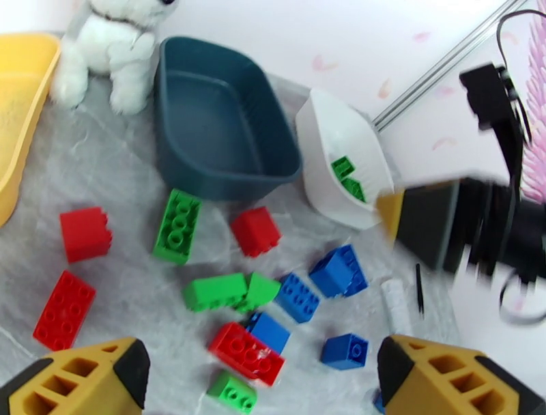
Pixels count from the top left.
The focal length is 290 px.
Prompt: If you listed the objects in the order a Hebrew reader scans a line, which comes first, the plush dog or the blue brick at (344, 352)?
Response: the blue brick

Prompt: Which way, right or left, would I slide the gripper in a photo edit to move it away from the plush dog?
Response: right

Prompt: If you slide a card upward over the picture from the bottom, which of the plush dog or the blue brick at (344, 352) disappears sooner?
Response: the blue brick

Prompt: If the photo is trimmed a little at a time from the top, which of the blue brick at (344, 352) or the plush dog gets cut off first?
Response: the plush dog

